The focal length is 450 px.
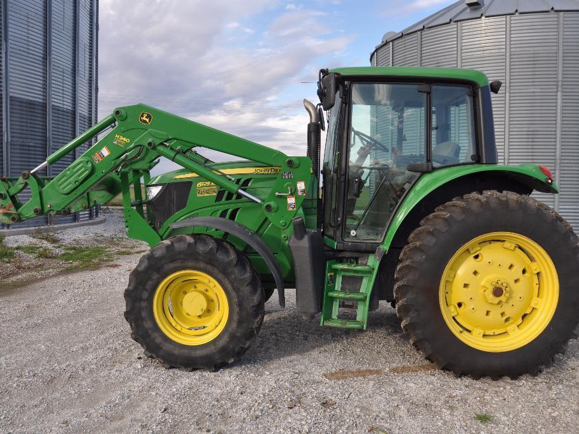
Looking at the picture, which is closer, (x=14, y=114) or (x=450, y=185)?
(x=450, y=185)

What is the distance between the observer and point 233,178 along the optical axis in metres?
4.09

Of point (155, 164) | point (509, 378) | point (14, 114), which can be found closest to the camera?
point (509, 378)

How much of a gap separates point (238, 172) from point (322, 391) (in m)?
2.02

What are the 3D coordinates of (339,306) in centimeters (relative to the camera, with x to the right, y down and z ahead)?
(41, 73, 369)

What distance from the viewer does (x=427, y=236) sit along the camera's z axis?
3345mm

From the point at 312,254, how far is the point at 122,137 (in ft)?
6.25

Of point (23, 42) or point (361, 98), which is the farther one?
point (23, 42)

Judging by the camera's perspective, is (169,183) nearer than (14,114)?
Yes

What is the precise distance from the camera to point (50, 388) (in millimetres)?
3263

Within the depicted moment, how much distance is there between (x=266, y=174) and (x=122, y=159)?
1253 mm

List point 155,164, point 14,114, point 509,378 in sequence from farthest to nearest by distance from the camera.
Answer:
point 14,114 → point 155,164 → point 509,378

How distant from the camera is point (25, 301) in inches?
223

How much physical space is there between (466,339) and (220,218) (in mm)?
2189

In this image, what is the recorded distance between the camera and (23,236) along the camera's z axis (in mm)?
9860

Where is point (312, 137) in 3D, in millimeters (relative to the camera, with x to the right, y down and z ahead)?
(212, -743, 4220)

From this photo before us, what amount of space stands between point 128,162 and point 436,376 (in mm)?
3072

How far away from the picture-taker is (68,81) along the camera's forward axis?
12206mm

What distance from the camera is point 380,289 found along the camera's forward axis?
151 inches

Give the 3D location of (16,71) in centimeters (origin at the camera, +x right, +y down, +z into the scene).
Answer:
(-629, -336, 1051)

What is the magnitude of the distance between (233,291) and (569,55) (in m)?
10.6

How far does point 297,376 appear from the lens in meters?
3.41

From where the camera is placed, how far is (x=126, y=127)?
3.90 meters
